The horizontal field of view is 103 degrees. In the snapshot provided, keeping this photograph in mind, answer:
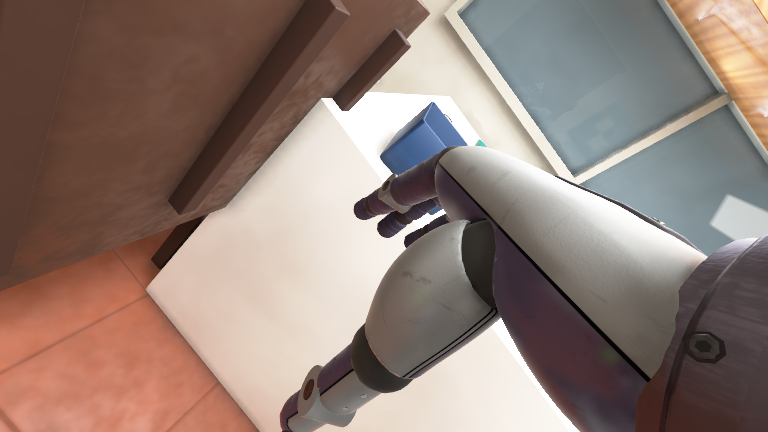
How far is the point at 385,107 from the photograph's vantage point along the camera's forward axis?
76.4 centimetres

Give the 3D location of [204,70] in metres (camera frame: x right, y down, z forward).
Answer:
(-0.175, -0.142, 0.301)

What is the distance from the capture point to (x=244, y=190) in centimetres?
67.7

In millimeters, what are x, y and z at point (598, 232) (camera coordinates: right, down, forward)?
(42, 3, 60)

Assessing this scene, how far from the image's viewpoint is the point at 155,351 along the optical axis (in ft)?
3.010

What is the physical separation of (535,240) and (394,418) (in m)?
0.829

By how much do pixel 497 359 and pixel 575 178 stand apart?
1.348 metres

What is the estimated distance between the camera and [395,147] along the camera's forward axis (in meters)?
0.559

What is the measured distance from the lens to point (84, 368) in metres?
0.795

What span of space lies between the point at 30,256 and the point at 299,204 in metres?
0.372

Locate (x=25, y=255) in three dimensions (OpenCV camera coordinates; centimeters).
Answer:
(-43.3, 4.8, 37.2)

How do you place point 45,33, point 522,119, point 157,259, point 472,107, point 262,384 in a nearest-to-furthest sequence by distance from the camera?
point 45,33 < point 262,384 < point 157,259 < point 522,119 < point 472,107

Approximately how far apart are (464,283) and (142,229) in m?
0.622

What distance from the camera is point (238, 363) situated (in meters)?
0.918

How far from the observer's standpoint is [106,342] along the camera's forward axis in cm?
85.0

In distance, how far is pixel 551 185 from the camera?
7.9 centimetres

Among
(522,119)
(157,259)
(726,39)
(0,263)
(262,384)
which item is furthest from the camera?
(522,119)

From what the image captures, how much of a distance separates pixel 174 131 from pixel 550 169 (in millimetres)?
1756

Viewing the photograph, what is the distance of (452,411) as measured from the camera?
2.179 ft

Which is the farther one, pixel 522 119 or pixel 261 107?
pixel 522 119

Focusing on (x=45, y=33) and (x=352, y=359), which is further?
(x=45, y=33)

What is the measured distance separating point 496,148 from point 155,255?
5.407 ft

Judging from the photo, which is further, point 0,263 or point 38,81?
point 0,263
